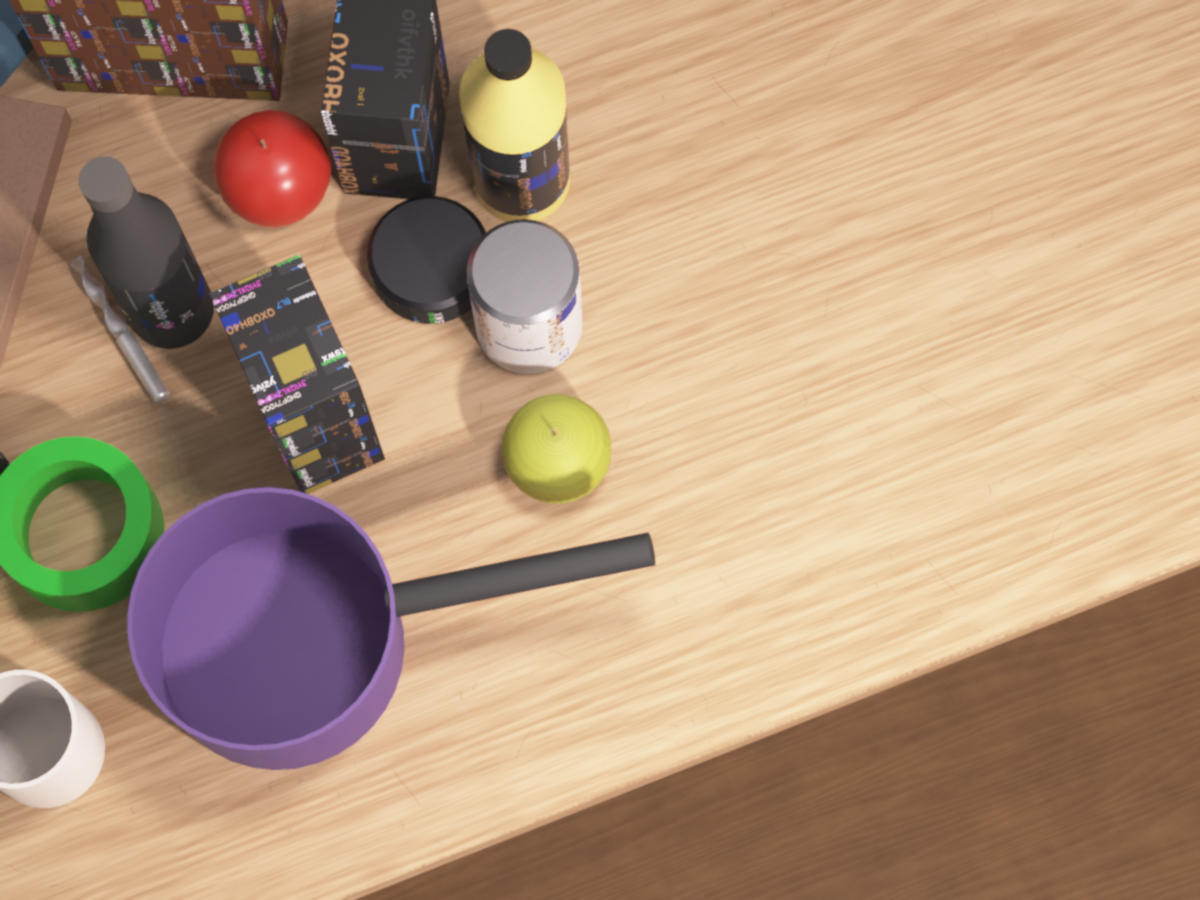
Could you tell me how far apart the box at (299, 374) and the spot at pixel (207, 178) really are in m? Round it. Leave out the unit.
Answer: 0.3
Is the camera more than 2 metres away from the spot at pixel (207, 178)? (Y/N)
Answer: N.
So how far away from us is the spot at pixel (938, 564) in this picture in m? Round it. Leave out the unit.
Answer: 1.6
